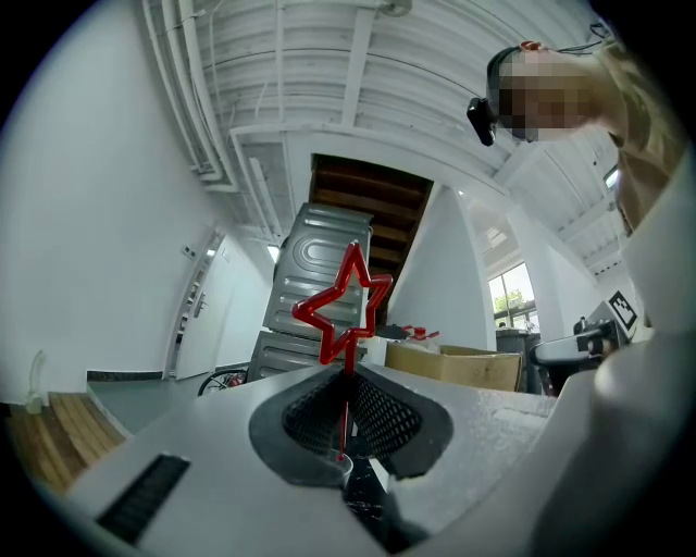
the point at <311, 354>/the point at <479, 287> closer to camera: The point at <311, 354>
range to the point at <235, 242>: 2.275 metres
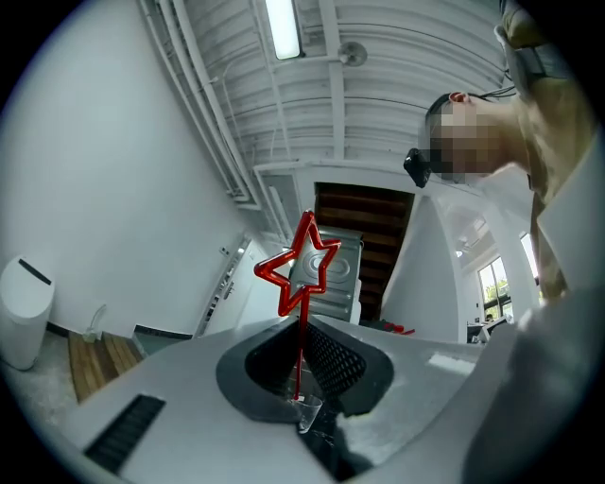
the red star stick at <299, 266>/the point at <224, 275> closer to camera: The red star stick at <299, 266>
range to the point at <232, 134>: 1.529 metres
